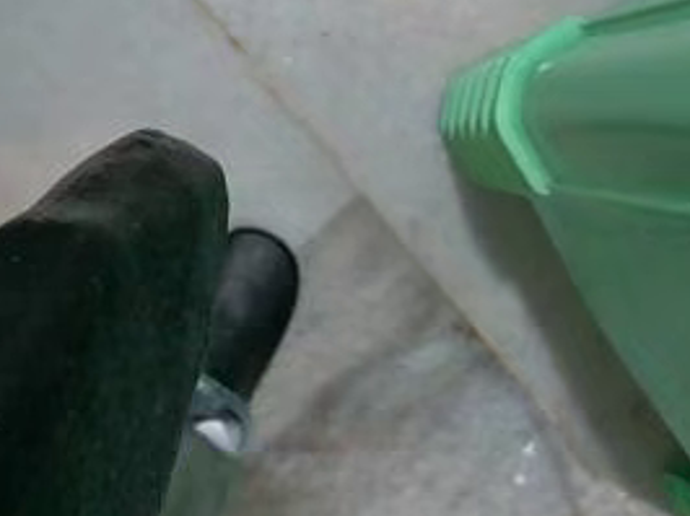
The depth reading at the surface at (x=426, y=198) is 64.5cm.
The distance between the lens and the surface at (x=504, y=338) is 65.7cm.
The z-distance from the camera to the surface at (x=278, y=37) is 63.1cm.
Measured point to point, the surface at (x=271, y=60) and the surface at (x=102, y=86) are 9.8cm apart.
